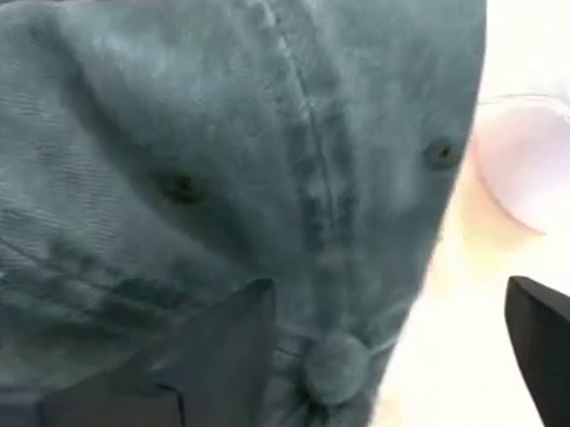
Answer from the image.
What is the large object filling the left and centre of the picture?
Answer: It is a grey-green fabric cap with stitched seams.
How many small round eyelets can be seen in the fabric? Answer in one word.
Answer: Two
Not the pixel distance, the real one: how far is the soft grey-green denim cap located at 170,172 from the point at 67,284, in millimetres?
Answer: Somewhere around 30 millimetres.
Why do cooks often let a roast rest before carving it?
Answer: Resting helps the meat keep more of its juices when it is cut.
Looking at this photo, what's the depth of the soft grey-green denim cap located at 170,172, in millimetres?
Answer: Around 98 millimetres.
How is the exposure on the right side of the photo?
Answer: The right side is very bright and looks washed out.
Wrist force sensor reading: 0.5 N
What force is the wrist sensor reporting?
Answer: 0.5 N
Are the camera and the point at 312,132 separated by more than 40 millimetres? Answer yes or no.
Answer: Yes
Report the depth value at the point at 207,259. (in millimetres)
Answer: 106 millimetres or so.
